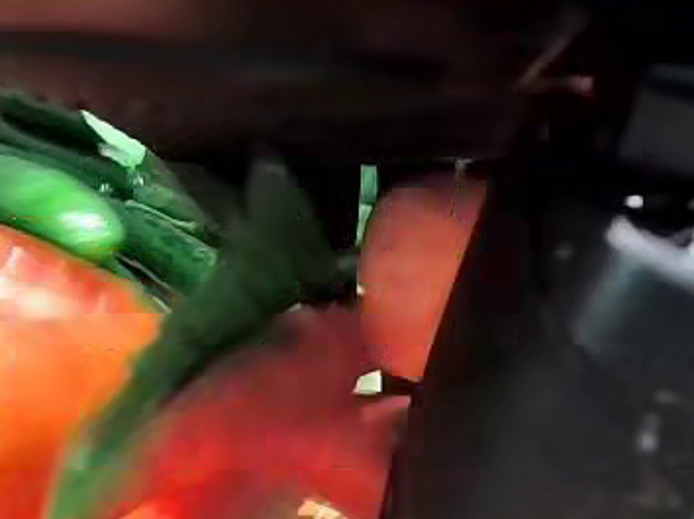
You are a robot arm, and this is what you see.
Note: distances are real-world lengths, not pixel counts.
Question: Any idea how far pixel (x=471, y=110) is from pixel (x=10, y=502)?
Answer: 115 mm

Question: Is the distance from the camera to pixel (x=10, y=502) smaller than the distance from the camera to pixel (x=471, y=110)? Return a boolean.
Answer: False

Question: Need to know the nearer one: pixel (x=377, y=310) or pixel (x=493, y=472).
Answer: Pixel (x=493, y=472)

